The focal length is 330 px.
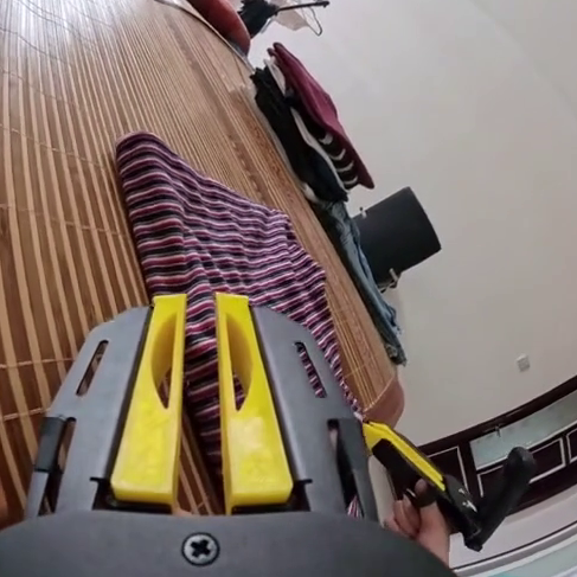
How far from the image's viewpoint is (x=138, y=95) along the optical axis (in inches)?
13.22

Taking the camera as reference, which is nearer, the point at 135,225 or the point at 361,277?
the point at 135,225

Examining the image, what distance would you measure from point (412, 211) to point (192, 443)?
9.038ft

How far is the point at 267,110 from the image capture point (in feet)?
2.792

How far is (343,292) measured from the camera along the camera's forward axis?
68.4cm

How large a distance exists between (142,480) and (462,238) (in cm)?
364.7

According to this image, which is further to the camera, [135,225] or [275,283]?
[275,283]

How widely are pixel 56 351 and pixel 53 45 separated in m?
0.309

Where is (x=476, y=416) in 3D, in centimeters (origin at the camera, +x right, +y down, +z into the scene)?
(214.2, 134.0, 331.5)

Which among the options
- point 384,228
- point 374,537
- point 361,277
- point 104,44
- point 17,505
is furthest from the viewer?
point 384,228

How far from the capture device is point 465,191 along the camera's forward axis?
313.7 centimetres

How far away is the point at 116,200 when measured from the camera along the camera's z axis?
0.226 metres

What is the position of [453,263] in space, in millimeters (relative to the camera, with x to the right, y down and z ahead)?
(1671, -249, 3243)

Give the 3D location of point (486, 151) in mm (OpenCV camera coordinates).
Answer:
(2087, -1356, 3041)

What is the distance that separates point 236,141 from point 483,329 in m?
3.404

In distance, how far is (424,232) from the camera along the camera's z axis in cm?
261.1

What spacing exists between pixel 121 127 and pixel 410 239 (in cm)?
266.4

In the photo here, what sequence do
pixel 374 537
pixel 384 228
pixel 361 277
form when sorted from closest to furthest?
pixel 374 537, pixel 361 277, pixel 384 228

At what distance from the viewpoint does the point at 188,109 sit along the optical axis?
18.70 inches

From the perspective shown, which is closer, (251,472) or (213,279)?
(251,472)

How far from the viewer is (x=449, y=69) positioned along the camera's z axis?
3055mm

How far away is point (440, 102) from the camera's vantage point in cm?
313.2
